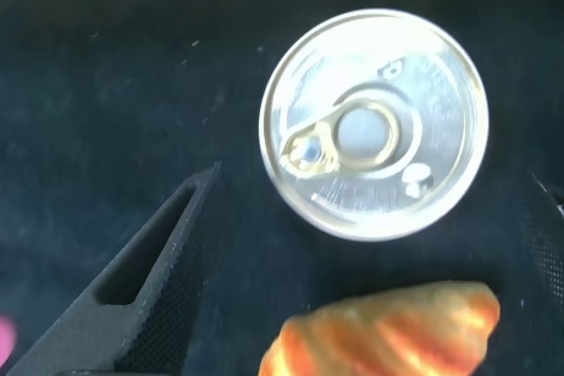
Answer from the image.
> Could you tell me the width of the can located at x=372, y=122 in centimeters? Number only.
6.7
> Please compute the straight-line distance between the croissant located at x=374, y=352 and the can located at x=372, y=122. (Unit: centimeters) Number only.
8.4
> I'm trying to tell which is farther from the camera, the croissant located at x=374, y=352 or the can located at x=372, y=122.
croissant
